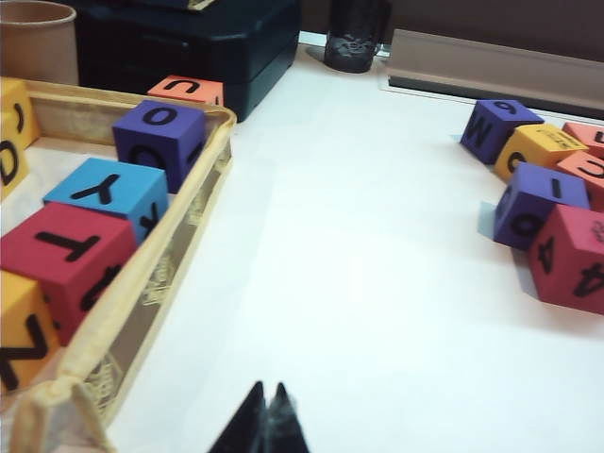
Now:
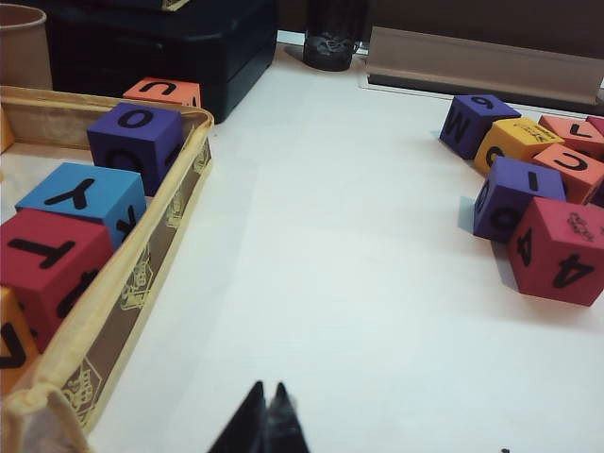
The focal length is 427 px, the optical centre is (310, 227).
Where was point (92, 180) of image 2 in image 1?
[117, 176]
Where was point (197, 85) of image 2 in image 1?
[220, 84]
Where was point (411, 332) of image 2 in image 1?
[428, 338]
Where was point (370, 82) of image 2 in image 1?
[391, 84]
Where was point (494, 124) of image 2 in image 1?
[517, 129]
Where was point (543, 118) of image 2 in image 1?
[566, 125]
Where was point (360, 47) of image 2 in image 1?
[382, 49]
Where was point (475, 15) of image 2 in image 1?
[499, 19]
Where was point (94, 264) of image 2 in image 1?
[118, 259]
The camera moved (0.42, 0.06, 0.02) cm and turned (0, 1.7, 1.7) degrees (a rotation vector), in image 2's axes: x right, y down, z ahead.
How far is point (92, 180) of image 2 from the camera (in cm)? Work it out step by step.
Same point in image 1: (117, 176)
Lens distortion: small
Without the rotation = (117, 176) rotated by (0, -1.7, -1.7) degrees = (100, 181)
Shift in x = 100 − 92 = 8 px, too small to triangulate
Depth ≈ 26.0 cm
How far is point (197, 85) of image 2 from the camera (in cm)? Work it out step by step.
Same point in image 1: (220, 84)
Lens distortion: small
Without the rotation = (220, 84) rotated by (0, -1.7, -1.7) degrees = (202, 86)
Shift in x = 202 − 197 = 5 px, too small to triangulate
Depth ≈ 39.8 cm
